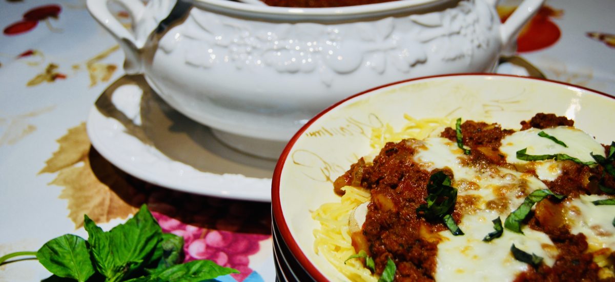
1. Give me the range from the camera to the white saucer plate. Use centimeters.
58.1
